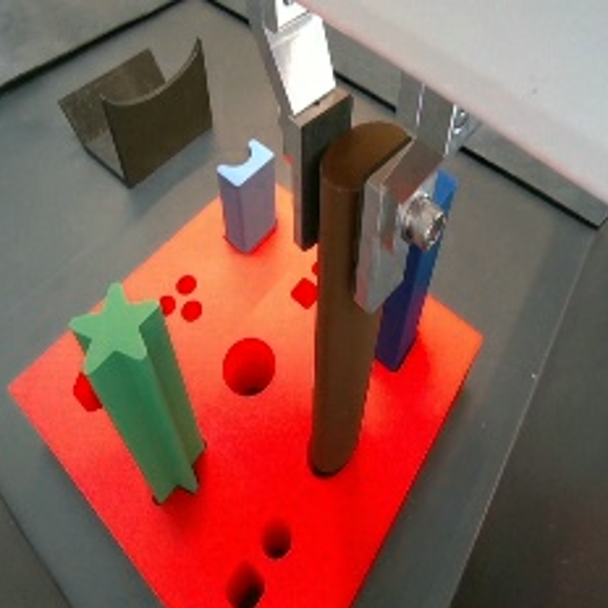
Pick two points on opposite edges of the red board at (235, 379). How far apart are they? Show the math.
Actual span ≈ 22.7 cm
Opposite edges: (138, 271), (382, 542)
Apparent span = sqrt((382 - 138)^2 + (542 - 271)^2) = 365 px
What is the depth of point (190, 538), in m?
0.23
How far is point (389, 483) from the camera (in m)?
0.24
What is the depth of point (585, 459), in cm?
22.6
